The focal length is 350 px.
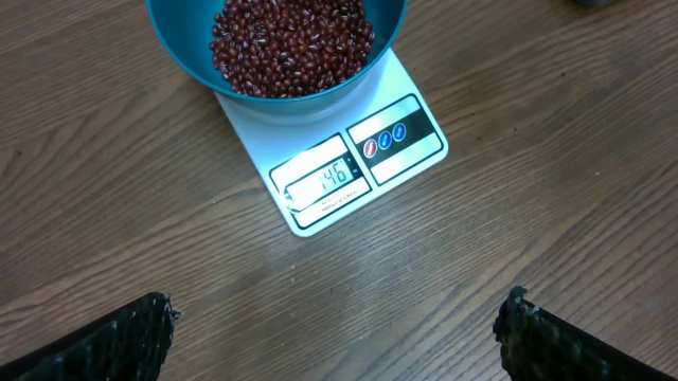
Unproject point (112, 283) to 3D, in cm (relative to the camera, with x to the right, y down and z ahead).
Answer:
(-18.9, 7.6, 28.2)

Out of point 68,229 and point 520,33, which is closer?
point 68,229

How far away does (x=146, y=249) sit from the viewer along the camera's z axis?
288 mm

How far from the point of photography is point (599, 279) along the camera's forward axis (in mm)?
297

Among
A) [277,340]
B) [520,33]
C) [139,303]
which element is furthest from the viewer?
[520,33]

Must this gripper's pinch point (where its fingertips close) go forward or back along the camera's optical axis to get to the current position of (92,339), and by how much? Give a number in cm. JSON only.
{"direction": "back", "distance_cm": 2.8}

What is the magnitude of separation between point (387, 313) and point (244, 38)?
0.252 m

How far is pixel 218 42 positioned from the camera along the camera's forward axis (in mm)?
271

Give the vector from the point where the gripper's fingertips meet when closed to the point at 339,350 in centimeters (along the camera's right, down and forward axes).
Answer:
(0.0, 9.7, 18.5)

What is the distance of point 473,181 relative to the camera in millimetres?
308

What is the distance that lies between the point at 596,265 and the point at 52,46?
0.533 meters

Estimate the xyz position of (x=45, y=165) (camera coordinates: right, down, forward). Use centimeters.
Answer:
(-25.8, -2.3, 29.7)

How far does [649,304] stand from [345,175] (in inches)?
11.29

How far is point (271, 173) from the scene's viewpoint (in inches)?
11.11

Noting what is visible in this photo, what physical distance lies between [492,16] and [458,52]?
5.5 cm

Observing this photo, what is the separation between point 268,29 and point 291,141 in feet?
0.289

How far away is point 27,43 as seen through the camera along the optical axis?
1.039ft

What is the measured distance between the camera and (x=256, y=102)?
0.208 metres

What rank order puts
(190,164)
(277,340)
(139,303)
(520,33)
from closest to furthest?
1. (139,303)
2. (277,340)
3. (190,164)
4. (520,33)

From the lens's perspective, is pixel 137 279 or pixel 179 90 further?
pixel 179 90

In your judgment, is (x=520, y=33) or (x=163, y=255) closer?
(x=163, y=255)

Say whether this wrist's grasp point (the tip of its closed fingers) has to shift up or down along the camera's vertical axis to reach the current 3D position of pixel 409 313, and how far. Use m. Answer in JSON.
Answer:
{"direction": "down", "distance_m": 0.069}

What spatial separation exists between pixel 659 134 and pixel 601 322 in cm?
18.6

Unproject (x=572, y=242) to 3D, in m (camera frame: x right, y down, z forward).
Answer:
(0.206, 0.046, 0.302)

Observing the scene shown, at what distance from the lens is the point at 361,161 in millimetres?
290

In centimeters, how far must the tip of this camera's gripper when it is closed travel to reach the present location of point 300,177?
19.6

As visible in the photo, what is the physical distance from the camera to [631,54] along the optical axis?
0.336 meters
